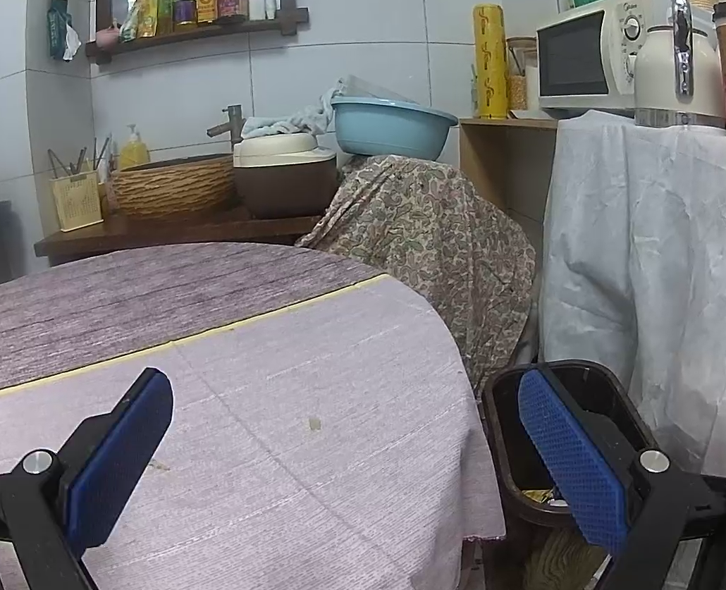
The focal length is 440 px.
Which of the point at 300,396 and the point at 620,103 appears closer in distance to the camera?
the point at 300,396

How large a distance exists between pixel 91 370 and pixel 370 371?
10.86 inches

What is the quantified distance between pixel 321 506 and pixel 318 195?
803mm

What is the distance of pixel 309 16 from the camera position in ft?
3.866

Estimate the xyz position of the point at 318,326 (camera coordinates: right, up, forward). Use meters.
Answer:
(-0.047, -0.034, 0.461)

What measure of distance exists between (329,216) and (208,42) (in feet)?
2.594

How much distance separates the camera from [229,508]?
0.235 meters

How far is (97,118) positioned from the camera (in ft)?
3.942

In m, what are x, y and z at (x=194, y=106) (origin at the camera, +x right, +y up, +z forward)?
(-0.550, 0.607, 1.241)

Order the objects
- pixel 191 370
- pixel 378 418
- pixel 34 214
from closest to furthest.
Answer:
pixel 378 418 → pixel 191 370 → pixel 34 214

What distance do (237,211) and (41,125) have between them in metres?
0.649

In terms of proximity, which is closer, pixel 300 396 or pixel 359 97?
pixel 300 396

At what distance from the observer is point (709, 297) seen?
0.390 metres

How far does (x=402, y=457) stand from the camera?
0.280 metres

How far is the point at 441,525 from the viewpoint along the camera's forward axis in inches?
9.06

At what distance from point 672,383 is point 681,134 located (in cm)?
33.5

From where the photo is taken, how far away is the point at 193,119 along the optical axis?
125.8cm

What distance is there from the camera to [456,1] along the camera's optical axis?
1201 millimetres

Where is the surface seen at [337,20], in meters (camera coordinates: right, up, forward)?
(-0.078, 0.880, 1.192)

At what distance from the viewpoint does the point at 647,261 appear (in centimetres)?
51.0

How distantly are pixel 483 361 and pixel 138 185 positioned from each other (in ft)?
3.277

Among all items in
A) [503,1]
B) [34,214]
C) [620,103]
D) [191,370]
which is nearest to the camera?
[191,370]

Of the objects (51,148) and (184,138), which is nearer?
(51,148)
